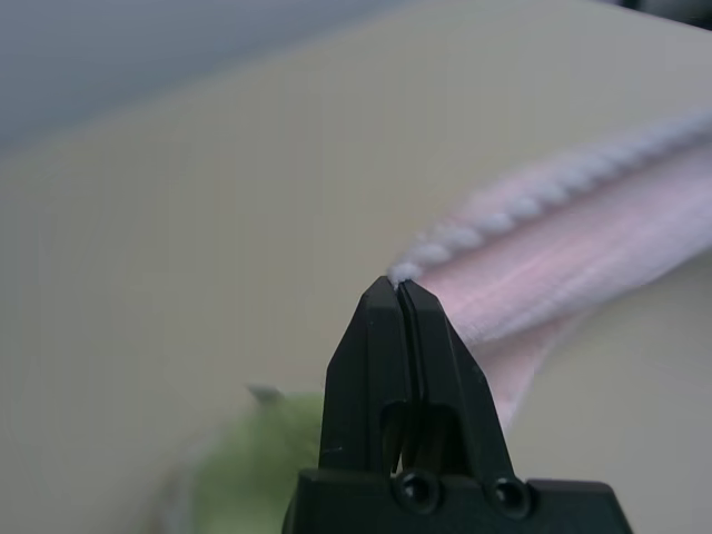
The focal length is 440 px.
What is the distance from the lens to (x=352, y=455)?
0.234 feet
